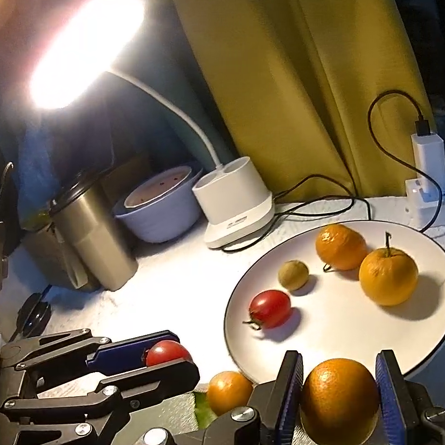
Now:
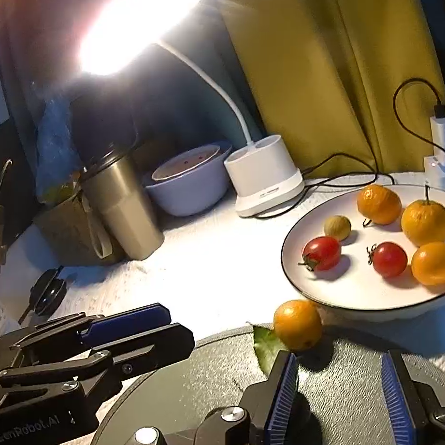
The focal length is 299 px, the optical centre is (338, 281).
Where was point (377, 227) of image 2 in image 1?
[338, 273]
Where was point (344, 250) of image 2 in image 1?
[296, 302]
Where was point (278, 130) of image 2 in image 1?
[248, 150]
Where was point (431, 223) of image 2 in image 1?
[389, 281]
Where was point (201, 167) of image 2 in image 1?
[170, 193]
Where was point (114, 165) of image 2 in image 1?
[82, 197]
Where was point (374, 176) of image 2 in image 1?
[351, 201]
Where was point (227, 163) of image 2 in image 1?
[195, 189]
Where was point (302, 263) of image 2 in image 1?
[247, 321]
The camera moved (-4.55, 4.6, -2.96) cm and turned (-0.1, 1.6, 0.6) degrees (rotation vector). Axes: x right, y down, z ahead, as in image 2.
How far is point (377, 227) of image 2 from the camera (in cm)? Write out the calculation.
In image 1: (338, 273)
Lens distortion: small
Corrected for the turn = (338, 273) rotated by (0.1, -1.6, -0.6) degrees = (330, 273)
Shift in x = 330 - 377 = -47 px
Pixels from centre = 330 - 338 = -8 px
Depth = (focal length × move right - pixels from centre × move ahead) / shift = (299 × (-4.55) - (-8) × (-2.96)) / (-47) = (-1360.45 - 23.68) / (-47) = -1384.13 / (-47) = 29.4 cm
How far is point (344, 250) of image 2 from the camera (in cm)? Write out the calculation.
In image 1: (296, 302)
Lens distortion: small
Corrected for the turn = (296, 302) rotated by (0.1, -1.6, -0.6) degrees = (288, 302)
Shift in x = 288 - 344 = -56 px
Pixels from centre = 288 - 338 = -50 px
Depth = (focal length × move right - pixels from centre × move ahead) / shift = (299 × (-4.55) - (-50) × (-2.96)) / (-56) = (-1360.45 - 148) / (-56) = -1508.45 / (-56) = 26.9 cm
